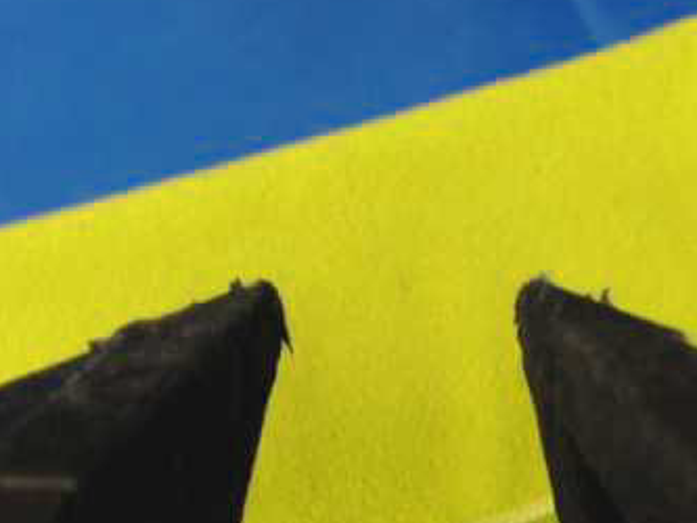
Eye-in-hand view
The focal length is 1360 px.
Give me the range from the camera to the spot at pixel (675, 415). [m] 0.104 m.
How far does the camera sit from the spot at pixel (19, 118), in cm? 47.8 cm.
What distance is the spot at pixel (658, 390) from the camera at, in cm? 11.0 cm.
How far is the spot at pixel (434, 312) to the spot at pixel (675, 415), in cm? 29.4 cm.
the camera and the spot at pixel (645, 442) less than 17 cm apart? Yes.
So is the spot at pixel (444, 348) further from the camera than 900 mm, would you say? No.
